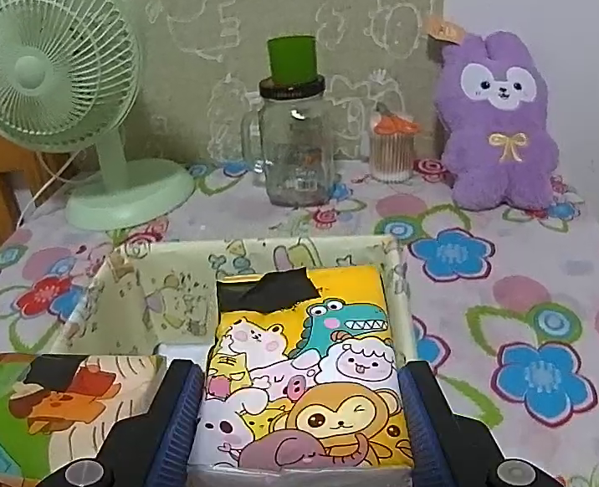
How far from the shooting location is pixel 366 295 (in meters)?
0.142

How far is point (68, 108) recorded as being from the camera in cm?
46.7

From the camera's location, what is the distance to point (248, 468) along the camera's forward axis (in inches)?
3.81

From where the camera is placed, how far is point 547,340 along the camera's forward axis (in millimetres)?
365

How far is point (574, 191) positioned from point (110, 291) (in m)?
0.530

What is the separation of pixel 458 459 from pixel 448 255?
0.414 metres

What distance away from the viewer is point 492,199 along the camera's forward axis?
533 millimetres

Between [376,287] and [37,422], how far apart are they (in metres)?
0.099

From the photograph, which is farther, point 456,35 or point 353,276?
point 456,35

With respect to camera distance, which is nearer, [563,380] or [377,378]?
[377,378]

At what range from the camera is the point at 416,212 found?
552 mm

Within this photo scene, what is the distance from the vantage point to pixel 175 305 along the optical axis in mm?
361

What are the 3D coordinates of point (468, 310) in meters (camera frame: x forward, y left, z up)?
(0.407, -0.139, -0.055)

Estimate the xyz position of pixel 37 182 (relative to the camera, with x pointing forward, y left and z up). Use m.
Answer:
(0.727, 0.408, 0.095)

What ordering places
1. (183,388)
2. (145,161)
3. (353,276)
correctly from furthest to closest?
(145,161), (353,276), (183,388)

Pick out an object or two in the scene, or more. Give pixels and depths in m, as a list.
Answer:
- green pack [36,416]: 0.115 m
- yellow cartoon-animal tissue pack [304,374]: 0.119 m

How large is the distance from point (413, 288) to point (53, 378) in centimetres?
35.2

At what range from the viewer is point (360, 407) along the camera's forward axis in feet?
0.353
